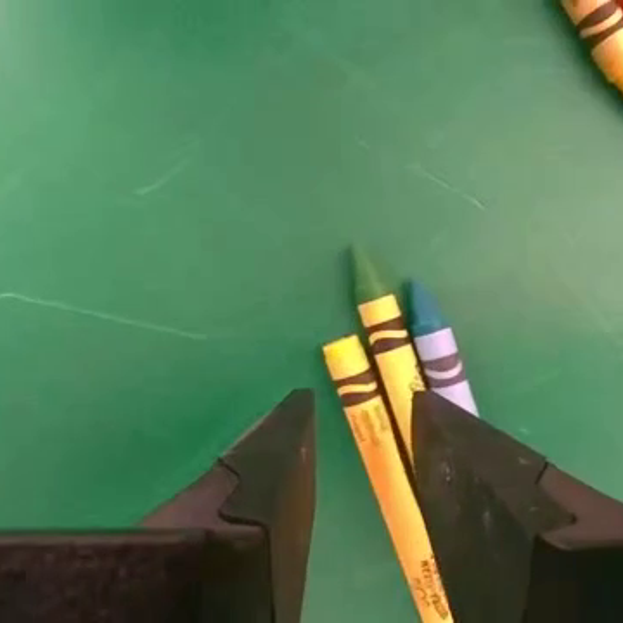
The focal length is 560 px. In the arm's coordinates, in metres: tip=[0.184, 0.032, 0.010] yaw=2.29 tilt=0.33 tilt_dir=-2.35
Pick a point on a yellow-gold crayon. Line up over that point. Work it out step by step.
Yellow-gold crayon: at (376, 303)
Spot straight below the gripper: (363, 403)
Gap right in the image ~ 0.003 m
Gap up in the image ~ 0.021 m
Image right, in the arm's axes = (cos(yaw), sin(yaw)) = (cos(2.29), sin(2.29)) = (-0.659, 0.752)
Image up, in the arm's axes = (-sin(yaw), cos(yaw)) = (-0.752, -0.659)
Move = gap right * image right + gap up * image up = 0.003 * (-0.659, 0.752) + 0.021 * (-0.752, -0.659) = (-0.018, -0.012) m
Goal = tip + move = (0.184, 0.032) + (-0.018, -0.012) = (0.166, 0.020) m
Distance to move = sqrt((-0.018)**2 + (-0.012)**2) = 0.022 m
Lined up already (within 0.02 m)? 0.022 >= 0.02, so no
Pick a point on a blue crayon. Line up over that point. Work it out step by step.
Blue crayon: at (435, 340)
Spot straight below the gripper: (363, 403)
Gap right in the image ~ 0.015 m
Gap up in the image ~ 0.013 m
Image right, in the arm's axes = (cos(yaw), sin(yaw)) = (cos(2.29), sin(2.29)) = (-0.659, 0.752)
Image up, in the arm's axes = (-sin(yaw), cos(yaw)) = (-0.752, -0.659)
Move = gap right * image right + gap up * image up = 0.015 * (-0.659, 0.752) + 0.013 * (-0.752, -0.659) = (-0.020, 0.003) m
Goal = tip + move = (0.184, 0.032) + (-0.020, 0.003) = (0.164, 0.035) m
Distance to move = sqrt((-0.020)**2 + 0.003**2) = 0.02022 m
Lined up already (within 0.02 m)? 0.02022 >= 0.02, so no
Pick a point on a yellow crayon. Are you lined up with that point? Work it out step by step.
Yellow crayon: at (608, 35)
Spot straight below the gripper: (363, 403)
Gap right in the image ~ 0.052 m
Gap up in the image ~ 0.077 m
Image right, in the arm's axes = (cos(yaw), sin(yaw)) = (cos(2.29), sin(2.29)) = (-0.659, 0.752)
Image up, in the arm's axes = (-sin(yaw), cos(yaw)) = (-0.752, -0.659)
Move = gap right * image right + gap up * image up = 0.052 * (-0.659, 0.752) + 0.077 * (-0.752, -0.659) = (-0.092, -0.012) m
Goal = tip + move = (0.184, 0.032) + (-0.092, -0.012) = (0.092, 0.020) m
Distance to move = sqrt((-0.092)**2 + (-0.012)**2) = 0.093 m
Lined up (within 0.02 m)? 0.093 >= 0.02, so no
